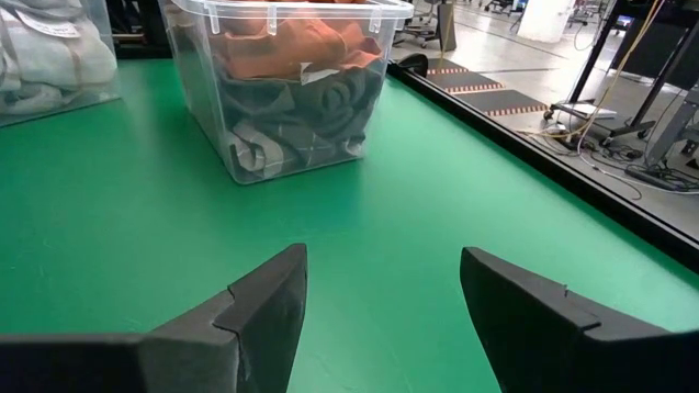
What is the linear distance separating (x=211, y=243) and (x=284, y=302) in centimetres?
19.6

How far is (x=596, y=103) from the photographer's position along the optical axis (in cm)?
293.9

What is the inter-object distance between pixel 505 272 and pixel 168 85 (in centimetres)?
54.2

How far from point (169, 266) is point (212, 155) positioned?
151 millimetres

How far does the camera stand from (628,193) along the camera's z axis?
2.072 m

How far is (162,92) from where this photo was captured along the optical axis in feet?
1.568

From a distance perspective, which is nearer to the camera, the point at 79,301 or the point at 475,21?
the point at 79,301

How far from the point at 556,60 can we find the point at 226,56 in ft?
17.652

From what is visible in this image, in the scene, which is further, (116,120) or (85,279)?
(116,120)

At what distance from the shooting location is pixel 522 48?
496.8 cm

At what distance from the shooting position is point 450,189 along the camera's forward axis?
0.351m

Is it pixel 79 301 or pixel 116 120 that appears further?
pixel 116 120

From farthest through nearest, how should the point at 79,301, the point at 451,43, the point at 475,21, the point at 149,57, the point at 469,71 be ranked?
the point at 475,21, the point at 451,43, the point at 469,71, the point at 149,57, the point at 79,301

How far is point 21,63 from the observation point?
13.69 inches

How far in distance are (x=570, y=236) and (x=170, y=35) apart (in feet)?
1.431

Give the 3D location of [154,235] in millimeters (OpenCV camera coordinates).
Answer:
(-142, 28, 258)

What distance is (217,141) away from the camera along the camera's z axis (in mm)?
331

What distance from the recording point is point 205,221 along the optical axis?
27.6 centimetres

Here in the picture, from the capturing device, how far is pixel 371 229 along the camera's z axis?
0.947ft

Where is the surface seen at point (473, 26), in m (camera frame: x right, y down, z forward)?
(1.953, -2.667, 5.526)

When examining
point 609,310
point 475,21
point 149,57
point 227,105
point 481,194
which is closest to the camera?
point 609,310

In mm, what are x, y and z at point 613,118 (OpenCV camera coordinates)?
(2072, -614, 2724)

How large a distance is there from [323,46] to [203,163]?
16.3 cm
